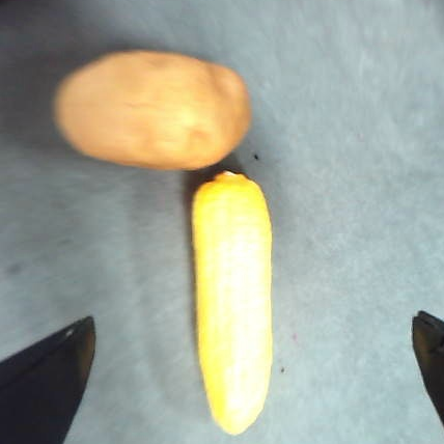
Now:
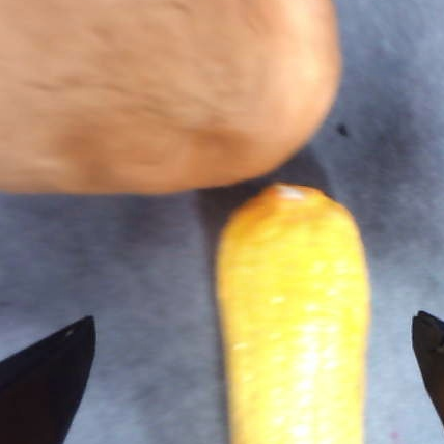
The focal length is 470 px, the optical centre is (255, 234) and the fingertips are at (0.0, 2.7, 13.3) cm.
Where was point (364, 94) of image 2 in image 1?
[266, 139]
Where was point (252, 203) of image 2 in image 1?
[210, 180]
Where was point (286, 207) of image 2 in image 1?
[228, 179]
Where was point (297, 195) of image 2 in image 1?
[232, 174]
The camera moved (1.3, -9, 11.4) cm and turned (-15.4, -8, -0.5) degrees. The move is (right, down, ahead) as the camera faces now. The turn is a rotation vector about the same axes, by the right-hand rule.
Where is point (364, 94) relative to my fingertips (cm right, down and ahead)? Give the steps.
Same point in image 1: (266, 139)
Lens distortion: small
Corrected for the turn = (266, 139) rotated by (15.4, 8, 0.5) degrees = (339, -6)
Disparity in y = -6 − 94 = -100 px
Pixels from centre = -6 − 234 = -240 px
Depth = (focal length × move down − pixels from centre × move ahead) ÷ disparity = (470 × (-9) − (-240) × 11.4) ÷ (-100) = (-4230 − (-2736)) ÷ (-100) = -1494 ÷ (-100) = 14.9 cm
Right of the camera = (x − centre x) × depth ÷ focal length = (364 − 255) × 14.9 ÷ 470 = 3.5 cm
Down from the camera = (y − centre y) × depth ÷ focal length = (94 − 234) × 14.9 ÷ 470 = -4.4 cm
Offset = (right, down, depth) − fingertips = (3.5, -4.4, 14.9) − (0.0, 2.7, 13.3) = (3.5, -7.1, 1.6) cm
Would closing now pinch that exact spot? no
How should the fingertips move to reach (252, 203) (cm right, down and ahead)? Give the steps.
Same point in image 1: (210, 180)
Lens distortion: small
Corrected for the turn = (210, 180) rotated by (15.4, 8, 0.5) degrees = (276, 45)
Disparity in y = 45 − 203 = -158 px
Pixels from centre = 45 − 234 = -189 px
Depth = (focal length × move down − pixels from centre × move ahead) ÷ disparity = (470 × (-9) − (-189) × 11.4) ÷ (-158) = (-4230 − (-2154.6)) ÷ (-158) = -2075.4 ÷ (-158) = 13.1 cm
Right of the camera = (x − centre x) × depth ÷ focal length = (252 − 255) × 13.1 ÷ 470 = -0.1 cm
Down from the camera = (y − centre y) × depth ÷ focal length = (203 − 234) × 13.1 ÷ 470 = -0.9 cm
Offset = (right, down, depth) − fingertips = (-0.1, -0.9, 13.1) − (0.0, 2.7, 13.3) = (-0.1, -3.6, -0.2) cm
Would closing now pinch that exact spot? no
